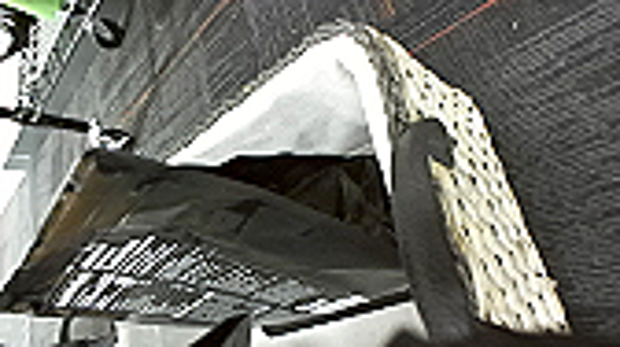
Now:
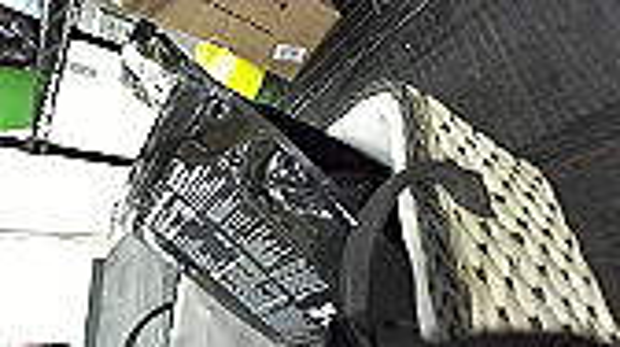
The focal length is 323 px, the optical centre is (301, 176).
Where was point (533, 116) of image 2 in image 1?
[382, 0]
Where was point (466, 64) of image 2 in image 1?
out of view
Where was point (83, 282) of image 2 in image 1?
out of view
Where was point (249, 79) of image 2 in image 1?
out of view
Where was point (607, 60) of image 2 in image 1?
out of view
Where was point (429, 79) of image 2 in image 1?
out of view
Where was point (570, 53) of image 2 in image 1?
out of view
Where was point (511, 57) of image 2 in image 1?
out of view
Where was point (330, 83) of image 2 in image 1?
out of view
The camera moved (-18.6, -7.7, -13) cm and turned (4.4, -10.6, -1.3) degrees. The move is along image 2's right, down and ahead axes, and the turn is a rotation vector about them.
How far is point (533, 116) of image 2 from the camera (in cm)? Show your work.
Same point in image 1: (382, 0)
Lens distortion: small
Corrected for the turn = (382, 0) rotated by (-4.4, 10.6, 1.3) degrees = (449, 23)
Parallax in y = 23 − 116 = -93 px
Pixels from centre = 23 − 176 = -153 px
Depth = (focal length × move down − pixels from centre × move ahead) / parallax = (323 × (-7.7) − (-153) × (-13)) / (-93) = (-2487.1 − 1989) / (-93) = -4476.1 / (-93) = 48.1 cm
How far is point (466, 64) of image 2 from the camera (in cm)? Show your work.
Same point in image 1: out of view, so can't triangulate
Estimated depth ≈ 56.6 cm
